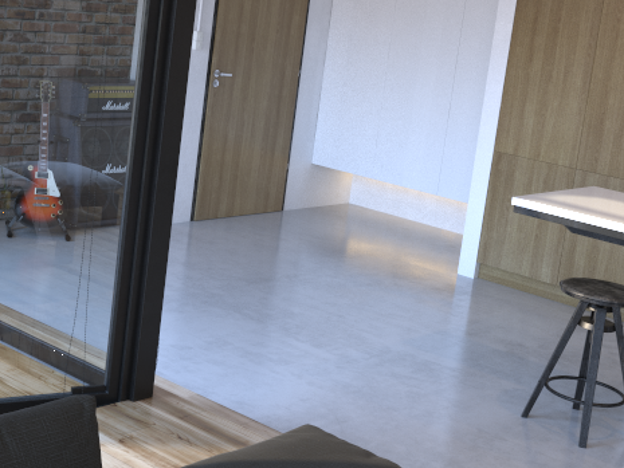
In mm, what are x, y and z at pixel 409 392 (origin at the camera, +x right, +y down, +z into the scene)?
(435, 708, 5468)

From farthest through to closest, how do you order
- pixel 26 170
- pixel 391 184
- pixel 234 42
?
pixel 391 184 → pixel 234 42 → pixel 26 170

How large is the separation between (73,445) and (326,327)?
390cm

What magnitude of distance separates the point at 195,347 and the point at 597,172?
2826 millimetres

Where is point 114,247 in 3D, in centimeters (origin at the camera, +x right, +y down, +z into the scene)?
(-70, 5, 418)

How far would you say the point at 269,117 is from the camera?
862 cm

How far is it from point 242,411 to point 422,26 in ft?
13.9

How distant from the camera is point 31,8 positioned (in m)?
3.78

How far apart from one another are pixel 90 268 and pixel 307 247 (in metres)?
3.88

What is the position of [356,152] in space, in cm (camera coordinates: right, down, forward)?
(33, -61, 888)

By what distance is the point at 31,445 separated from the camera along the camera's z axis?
2.32m

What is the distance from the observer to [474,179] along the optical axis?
301 inches

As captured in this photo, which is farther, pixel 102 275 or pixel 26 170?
pixel 102 275

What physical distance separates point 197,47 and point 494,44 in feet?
6.33

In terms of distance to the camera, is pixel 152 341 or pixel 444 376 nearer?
pixel 152 341

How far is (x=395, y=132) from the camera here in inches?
341

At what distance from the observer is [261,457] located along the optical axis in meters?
3.09

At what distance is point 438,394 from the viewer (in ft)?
18.0

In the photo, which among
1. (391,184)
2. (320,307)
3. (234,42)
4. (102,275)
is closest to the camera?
(102,275)

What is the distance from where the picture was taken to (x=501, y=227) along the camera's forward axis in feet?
24.8

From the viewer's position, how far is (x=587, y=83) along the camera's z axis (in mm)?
7117

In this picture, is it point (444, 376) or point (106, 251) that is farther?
point (444, 376)

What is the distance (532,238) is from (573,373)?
1.52 meters
